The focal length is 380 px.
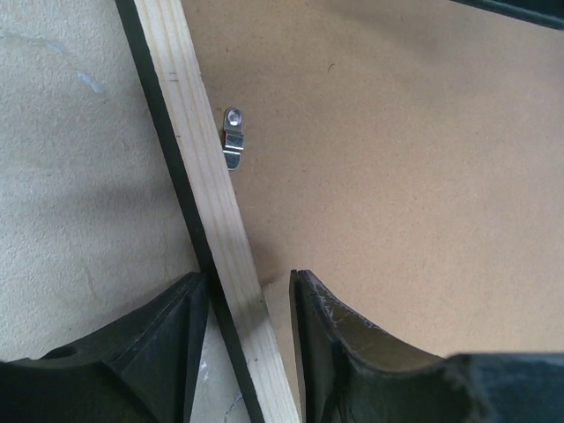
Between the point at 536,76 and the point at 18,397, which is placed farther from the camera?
the point at 536,76

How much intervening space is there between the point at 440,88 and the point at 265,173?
126 mm

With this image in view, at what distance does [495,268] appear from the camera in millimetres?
270

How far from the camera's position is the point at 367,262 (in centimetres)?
19.8

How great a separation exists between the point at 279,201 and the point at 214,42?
0.224 ft

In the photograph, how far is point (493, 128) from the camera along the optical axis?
0.251m

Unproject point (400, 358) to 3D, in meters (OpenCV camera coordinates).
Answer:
(0.021, 0.026, 0.067)

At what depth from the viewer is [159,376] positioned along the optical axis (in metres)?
0.088

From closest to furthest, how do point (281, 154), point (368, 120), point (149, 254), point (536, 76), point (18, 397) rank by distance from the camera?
point (18, 397)
point (149, 254)
point (281, 154)
point (368, 120)
point (536, 76)

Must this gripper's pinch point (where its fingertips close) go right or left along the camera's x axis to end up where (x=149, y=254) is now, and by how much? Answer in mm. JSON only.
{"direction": "left", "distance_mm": 37}

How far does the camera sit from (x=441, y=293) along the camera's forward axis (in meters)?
0.239

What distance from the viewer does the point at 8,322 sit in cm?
11.8

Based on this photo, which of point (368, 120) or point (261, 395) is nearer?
point (261, 395)

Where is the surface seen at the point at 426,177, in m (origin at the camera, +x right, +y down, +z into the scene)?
(0.082, -0.019, 0.219)

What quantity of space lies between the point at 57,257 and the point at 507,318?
0.972ft

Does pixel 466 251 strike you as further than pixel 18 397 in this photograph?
Yes

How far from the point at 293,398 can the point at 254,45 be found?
0.148m

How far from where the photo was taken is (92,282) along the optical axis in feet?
0.428

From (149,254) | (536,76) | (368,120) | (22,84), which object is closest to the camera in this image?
(22,84)

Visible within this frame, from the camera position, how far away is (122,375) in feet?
0.215

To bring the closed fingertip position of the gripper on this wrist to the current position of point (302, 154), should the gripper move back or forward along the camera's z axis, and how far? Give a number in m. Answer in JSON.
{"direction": "forward", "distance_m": 0.022}

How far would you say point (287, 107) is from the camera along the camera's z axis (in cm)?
16.3

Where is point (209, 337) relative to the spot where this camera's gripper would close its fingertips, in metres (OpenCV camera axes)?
(-0.017, 0.026, 0.008)

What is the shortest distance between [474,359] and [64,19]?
14.4 centimetres

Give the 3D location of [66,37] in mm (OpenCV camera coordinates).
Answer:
(-70, -57, 120)

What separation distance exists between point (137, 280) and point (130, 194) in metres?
0.032

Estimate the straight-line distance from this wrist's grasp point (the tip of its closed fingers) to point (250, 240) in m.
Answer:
0.019
